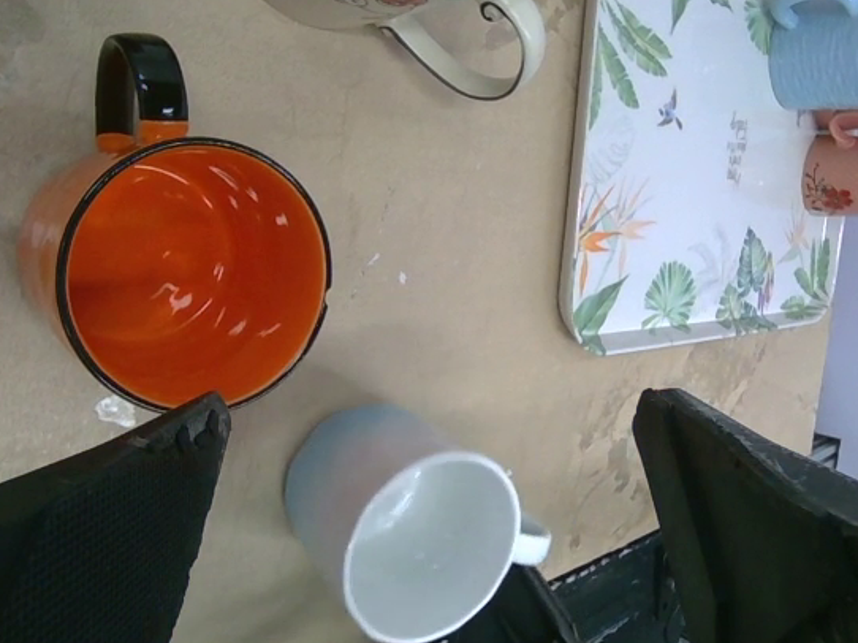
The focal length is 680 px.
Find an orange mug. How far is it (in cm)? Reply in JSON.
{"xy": [176, 258], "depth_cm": 28.4}
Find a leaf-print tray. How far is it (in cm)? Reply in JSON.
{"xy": [702, 255], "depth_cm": 56.6}
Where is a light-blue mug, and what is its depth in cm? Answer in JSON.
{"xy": [842, 37], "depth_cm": 54.0}
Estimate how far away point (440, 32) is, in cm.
36.4
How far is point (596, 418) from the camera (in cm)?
51.1
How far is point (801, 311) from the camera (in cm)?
72.0
